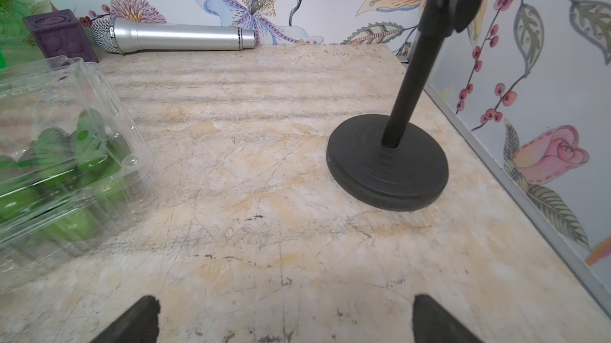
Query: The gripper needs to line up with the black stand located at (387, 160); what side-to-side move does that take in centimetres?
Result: right 10 cm
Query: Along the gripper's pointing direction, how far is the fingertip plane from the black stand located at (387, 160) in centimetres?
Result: approximately 16 cm
